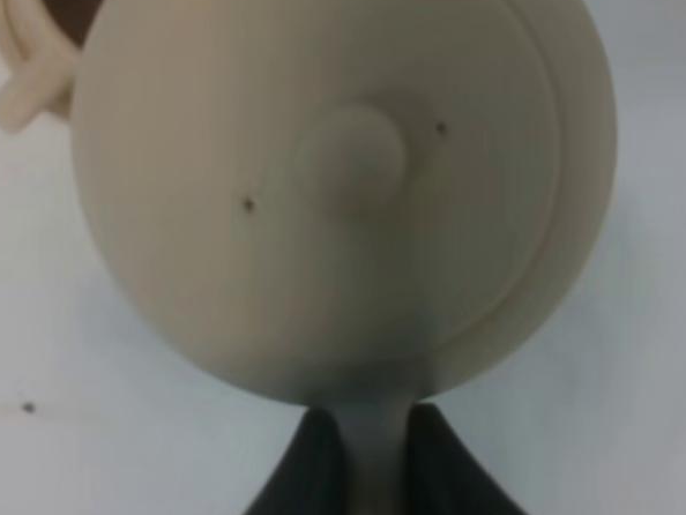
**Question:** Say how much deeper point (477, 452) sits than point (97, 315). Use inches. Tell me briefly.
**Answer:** By about 2.0 inches.

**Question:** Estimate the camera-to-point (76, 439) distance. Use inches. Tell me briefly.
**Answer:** Maybe 8.0 inches.

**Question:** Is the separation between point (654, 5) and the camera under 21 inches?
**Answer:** yep

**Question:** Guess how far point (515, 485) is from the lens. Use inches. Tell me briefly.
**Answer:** 10.3 inches from the camera.

